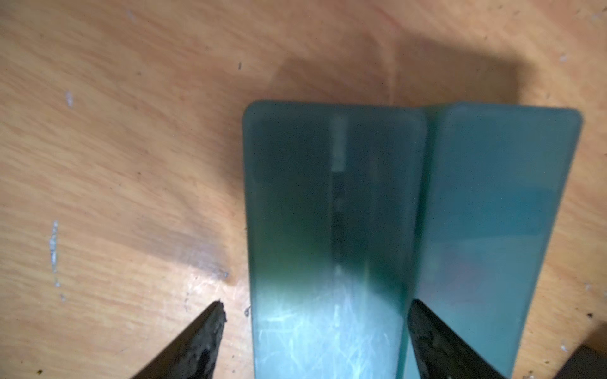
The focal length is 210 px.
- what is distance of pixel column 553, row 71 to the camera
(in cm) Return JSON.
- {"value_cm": 11.3}
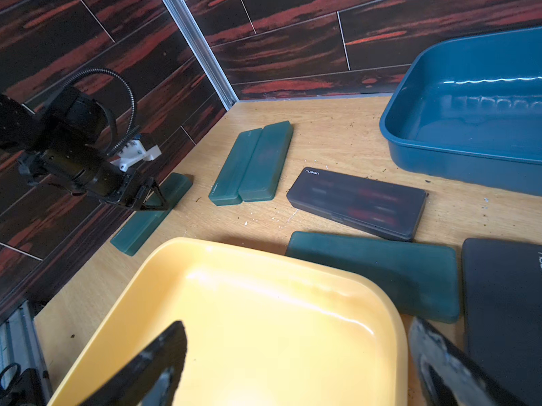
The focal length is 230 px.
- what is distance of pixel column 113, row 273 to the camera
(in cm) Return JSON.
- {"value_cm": 50.8}
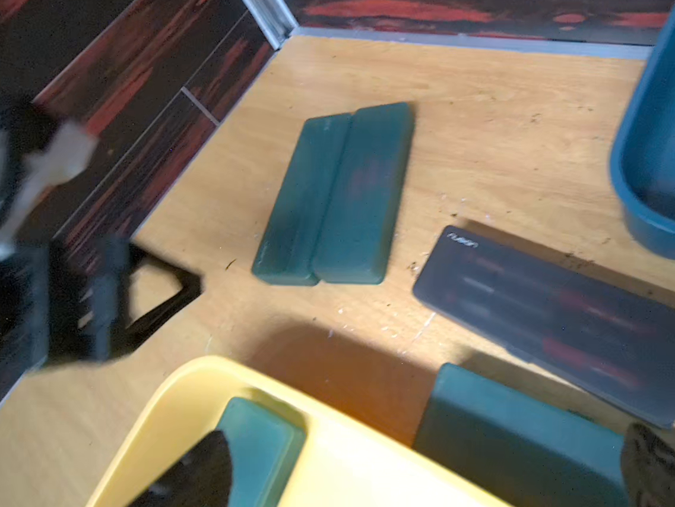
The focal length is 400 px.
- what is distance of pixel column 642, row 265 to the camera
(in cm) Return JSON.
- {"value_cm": 26.7}
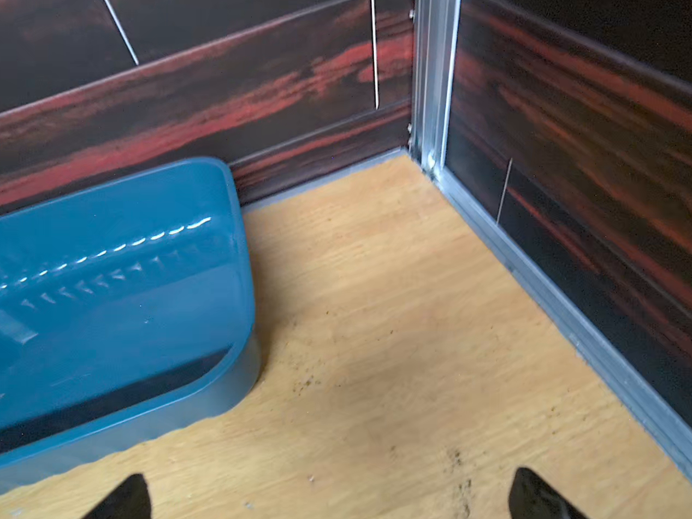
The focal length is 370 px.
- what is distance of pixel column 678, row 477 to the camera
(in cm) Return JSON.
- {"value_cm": 22.3}
